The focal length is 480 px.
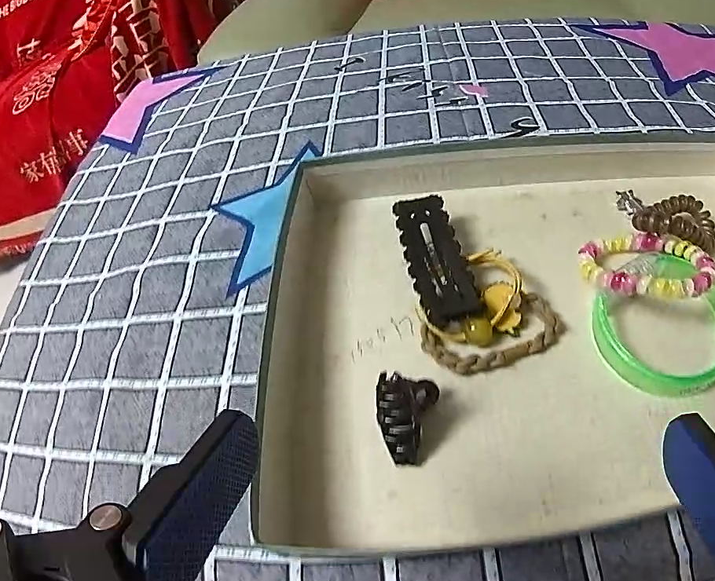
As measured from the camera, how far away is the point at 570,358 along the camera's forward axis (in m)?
0.203

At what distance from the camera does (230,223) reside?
30.8cm

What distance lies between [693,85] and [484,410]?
1.197ft

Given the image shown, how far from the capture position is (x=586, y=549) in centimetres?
15.4

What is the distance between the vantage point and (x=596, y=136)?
0.252 m

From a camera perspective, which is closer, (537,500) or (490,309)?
(537,500)

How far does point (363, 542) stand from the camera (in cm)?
17.6

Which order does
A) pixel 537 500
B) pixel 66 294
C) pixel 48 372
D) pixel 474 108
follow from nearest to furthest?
pixel 537 500 → pixel 48 372 → pixel 66 294 → pixel 474 108

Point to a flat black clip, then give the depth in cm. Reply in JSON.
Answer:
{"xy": [435, 260], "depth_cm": 23.1}

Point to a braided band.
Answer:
(464, 364)

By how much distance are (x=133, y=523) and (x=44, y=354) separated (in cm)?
26.3

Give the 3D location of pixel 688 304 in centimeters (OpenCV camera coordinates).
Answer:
(16.7, 0.8, 20.6)

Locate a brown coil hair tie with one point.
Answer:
(680,217)

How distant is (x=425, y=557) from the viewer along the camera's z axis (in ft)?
0.553

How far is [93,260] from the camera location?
0.320m

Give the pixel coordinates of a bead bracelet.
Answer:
(646,268)

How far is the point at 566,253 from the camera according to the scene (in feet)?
0.789

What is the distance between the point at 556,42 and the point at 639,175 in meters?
0.223

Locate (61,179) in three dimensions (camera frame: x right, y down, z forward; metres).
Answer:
(-0.745, -0.257, 1.015)

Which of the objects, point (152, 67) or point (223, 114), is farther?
point (152, 67)

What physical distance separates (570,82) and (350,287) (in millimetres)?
267
